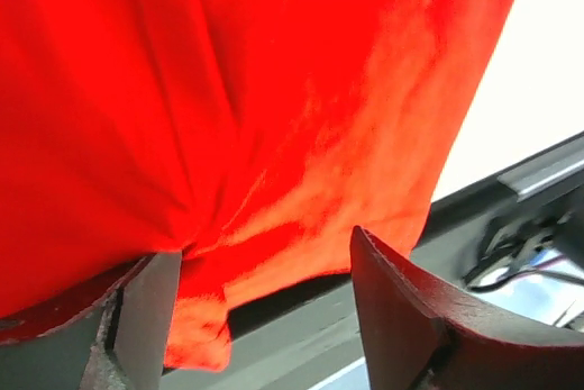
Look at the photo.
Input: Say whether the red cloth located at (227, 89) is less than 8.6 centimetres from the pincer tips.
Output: yes
